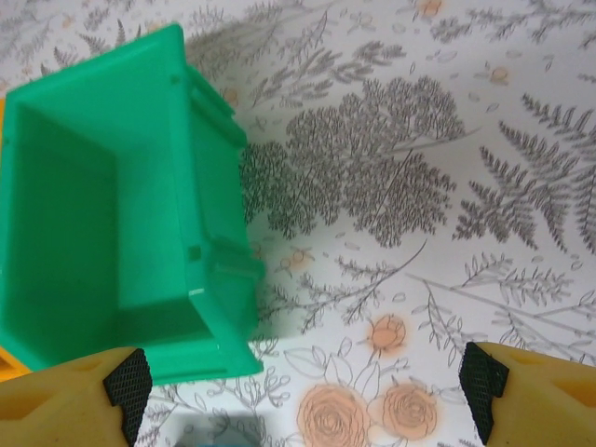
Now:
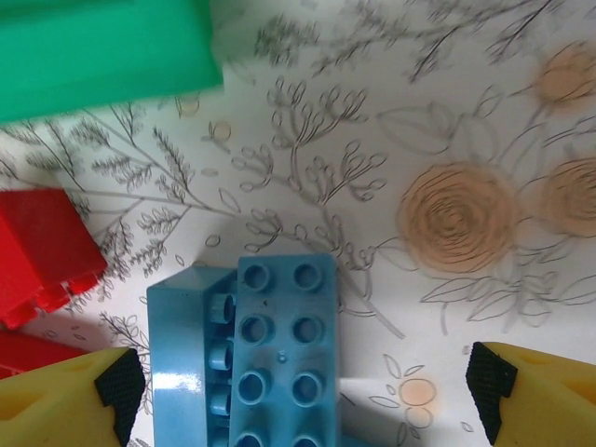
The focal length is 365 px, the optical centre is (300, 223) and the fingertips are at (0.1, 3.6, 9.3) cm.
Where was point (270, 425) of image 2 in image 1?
out of view
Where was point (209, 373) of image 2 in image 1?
out of view
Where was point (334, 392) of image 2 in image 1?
out of view
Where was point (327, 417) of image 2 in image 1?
out of view
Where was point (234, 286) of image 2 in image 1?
out of view
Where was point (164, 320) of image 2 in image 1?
out of view
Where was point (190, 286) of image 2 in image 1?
out of view
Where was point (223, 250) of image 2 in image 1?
[195, 436]
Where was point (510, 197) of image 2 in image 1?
[363, 409]
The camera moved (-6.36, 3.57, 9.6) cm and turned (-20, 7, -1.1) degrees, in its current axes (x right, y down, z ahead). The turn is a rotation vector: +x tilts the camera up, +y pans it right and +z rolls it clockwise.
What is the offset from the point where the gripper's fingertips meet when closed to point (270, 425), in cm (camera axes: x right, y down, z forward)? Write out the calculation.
In image 1: out of view, so can't triangulate
Depth by eye ≈ 10.5 cm
Right of the camera = (x - centre x) × depth / focal length = (270 - 300) × 10.5 / 365 = -0.9 cm
Down from the camera = (y - centre y) × depth / focal length = (425 - 223) × 10.5 / 365 = 5.8 cm
From the fingertips = (right, down, depth) - fingertips = (-0.9, 5.8, 10.5) - (0.1, 3.6, 9.3) = (-1.0, 2.2, 1.2) cm
Is that point where the fingertips would close? no
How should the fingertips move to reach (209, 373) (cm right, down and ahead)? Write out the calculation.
In image 1: out of view, so can't triangulate
Depth by eye ≈ 11.6 cm
Right of the camera = (x - centre x) × depth / focal length = (209 - 300) × 11.6 / 365 = -2.9 cm
Down from the camera = (y - centre y) × depth / focal length = (373 - 223) × 11.6 / 365 = 4.8 cm
From the fingertips = (right, down, depth) - fingertips = (-2.9, 4.8, 11.6) - (0.1, 3.6, 9.3) = (-3.0, 1.2, 2.3) cm
Is that point where the fingertips would close? no
